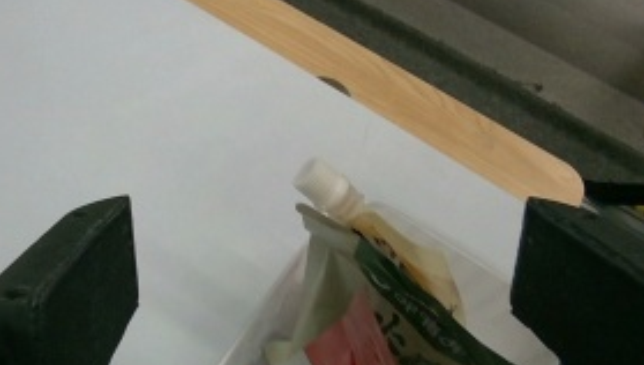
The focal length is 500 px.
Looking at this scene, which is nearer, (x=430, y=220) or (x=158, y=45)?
(x=430, y=220)

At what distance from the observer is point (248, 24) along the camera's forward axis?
1.645 ft

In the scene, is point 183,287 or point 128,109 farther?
point 128,109

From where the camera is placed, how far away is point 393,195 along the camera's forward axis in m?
0.409

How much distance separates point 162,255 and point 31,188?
4.19 inches

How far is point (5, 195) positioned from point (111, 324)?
30.8 centimetres

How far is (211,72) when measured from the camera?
0.431 m

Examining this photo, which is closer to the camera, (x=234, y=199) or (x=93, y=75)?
(x=234, y=199)

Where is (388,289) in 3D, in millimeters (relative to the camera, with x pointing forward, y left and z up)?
(212, -28, -45)

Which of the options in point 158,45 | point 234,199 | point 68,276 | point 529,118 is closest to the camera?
point 68,276

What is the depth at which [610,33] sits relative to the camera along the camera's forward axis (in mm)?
1715

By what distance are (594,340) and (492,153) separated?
42.2cm

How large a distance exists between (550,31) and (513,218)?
1432 millimetres

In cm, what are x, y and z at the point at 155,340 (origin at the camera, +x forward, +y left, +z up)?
(30.6, 10.5, -10.0)

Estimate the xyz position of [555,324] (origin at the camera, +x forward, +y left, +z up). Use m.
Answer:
(0.092, -0.041, -0.025)

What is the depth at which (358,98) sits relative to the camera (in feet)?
1.580

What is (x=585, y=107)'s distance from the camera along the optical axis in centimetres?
149.1

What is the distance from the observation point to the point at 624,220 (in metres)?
1.290

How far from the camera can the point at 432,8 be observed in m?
1.573

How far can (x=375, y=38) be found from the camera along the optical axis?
4.750 ft

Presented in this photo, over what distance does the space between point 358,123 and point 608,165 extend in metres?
1.197

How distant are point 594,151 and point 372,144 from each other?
3.918 feet

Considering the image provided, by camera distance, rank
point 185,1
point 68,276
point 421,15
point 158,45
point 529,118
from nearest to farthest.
point 68,276, point 158,45, point 185,1, point 529,118, point 421,15
